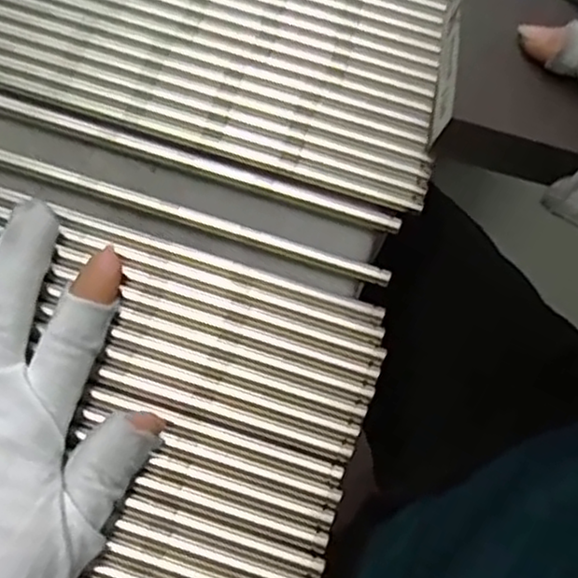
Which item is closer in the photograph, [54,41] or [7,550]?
[7,550]

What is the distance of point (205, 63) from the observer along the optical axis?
316 mm

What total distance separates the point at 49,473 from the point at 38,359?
1.58 inches

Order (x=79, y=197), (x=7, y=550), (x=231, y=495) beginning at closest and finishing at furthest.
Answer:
(x=7, y=550)
(x=231, y=495)
(x=79, y=197)

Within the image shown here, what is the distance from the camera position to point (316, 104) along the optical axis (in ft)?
1.023

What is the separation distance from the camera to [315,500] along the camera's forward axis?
0.261m

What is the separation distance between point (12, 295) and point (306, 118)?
14.3cm

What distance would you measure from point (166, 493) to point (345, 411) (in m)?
0.072

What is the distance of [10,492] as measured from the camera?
0.222 m

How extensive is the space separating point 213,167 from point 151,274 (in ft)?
0.176

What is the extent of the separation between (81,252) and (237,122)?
86mm

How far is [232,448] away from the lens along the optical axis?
265 millimetres

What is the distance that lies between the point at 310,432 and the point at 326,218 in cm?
8.9

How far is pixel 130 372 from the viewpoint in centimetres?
27.1

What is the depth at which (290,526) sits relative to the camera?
25.8cm

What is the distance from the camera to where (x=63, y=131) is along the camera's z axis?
30.3cm

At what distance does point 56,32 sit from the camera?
0.318 m

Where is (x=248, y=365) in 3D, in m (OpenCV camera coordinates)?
(-0.016, 0.029, 0.275)

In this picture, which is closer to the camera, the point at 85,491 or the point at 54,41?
the point at 85,491

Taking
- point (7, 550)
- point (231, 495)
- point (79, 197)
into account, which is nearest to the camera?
point (7, 550)

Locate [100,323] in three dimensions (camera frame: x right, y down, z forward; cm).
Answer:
(-6.9, 1.3, 26.1)

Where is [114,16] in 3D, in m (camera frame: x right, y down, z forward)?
(-0.080, -0.124, 0.322)
